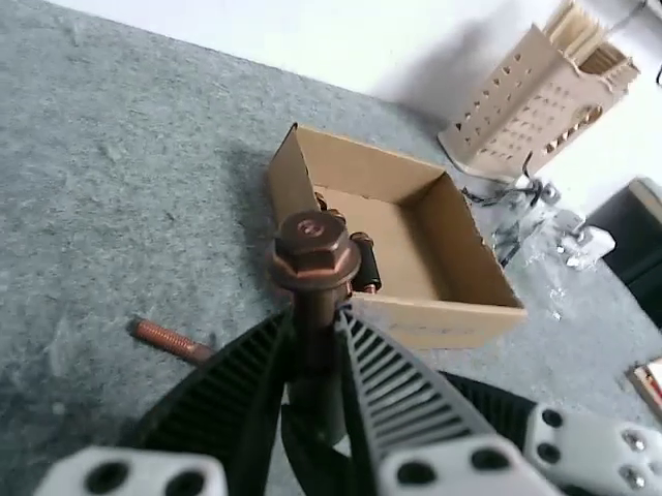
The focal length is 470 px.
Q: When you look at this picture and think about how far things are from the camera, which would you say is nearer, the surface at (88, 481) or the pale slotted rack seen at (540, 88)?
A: surface at (88, 481)
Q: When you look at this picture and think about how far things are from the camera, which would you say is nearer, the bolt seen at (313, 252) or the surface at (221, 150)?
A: bolt seen at (313, 252)
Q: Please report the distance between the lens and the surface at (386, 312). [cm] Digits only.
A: 30.6
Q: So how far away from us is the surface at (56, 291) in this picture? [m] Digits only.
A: 0.253
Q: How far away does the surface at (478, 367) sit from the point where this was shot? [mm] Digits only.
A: 392
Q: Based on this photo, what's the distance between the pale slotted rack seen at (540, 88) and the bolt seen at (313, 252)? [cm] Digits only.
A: 54.2
